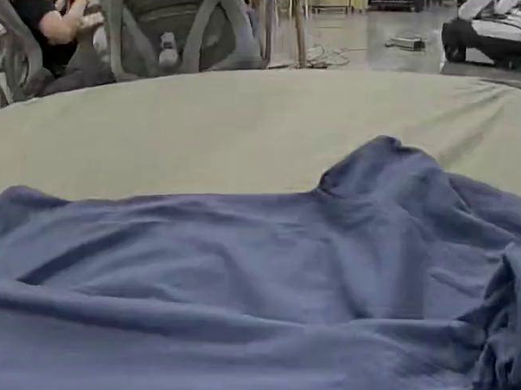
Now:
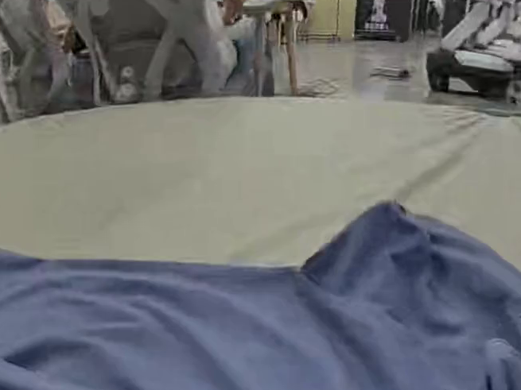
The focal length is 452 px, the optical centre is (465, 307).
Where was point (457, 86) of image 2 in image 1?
[474, 57]
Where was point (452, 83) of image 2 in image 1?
[469, 54]
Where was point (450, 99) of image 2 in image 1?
[468, 71]
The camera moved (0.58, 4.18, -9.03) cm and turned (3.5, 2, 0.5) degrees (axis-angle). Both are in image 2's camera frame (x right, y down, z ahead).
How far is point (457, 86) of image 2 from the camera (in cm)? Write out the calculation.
In image 1: (474, 57)
Lens distortion: too large to triangulate
Estimated depth: about 337.9 cm
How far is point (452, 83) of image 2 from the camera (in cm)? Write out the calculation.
In image 1: (469, 54)
Lens distortion: too large to triangulate
Estimated depth: about 336.6 cm
